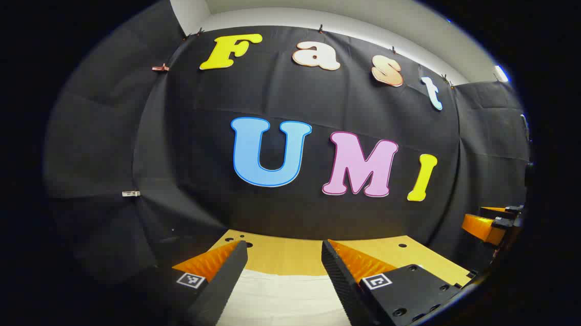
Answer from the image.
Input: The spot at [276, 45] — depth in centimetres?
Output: 59.3 cm
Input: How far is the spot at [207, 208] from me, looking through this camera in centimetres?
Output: 72.3 cm
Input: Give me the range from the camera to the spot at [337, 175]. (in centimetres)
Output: 67.6 cm
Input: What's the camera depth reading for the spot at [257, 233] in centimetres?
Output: 79.5 cm
